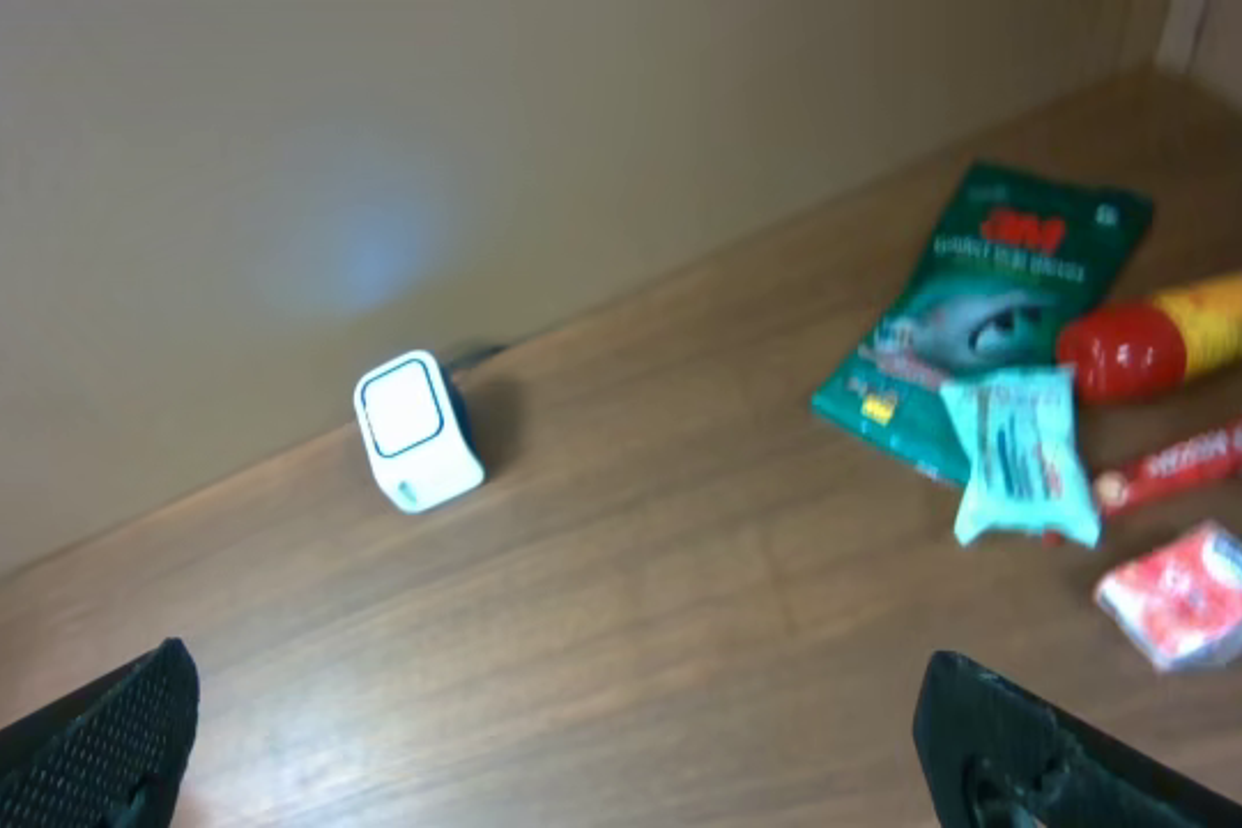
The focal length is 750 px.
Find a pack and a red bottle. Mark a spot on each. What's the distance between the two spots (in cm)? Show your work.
Pack: at (1036, 238), depth ≈ 59.7 cm
Red bottle: at (1148, 343), depth ≈ 47.7 cm
Offset across the image ≈ 9.6 cm
Depth offset = 59.7 - 47.7 = 12.0 cm
Straight-line distance = √(offset across the image² + depth offset²) = √(9.6² + 12.0²) = 15.4 cm
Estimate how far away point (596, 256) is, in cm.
72.0
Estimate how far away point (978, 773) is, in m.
0.082
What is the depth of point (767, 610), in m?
0.533
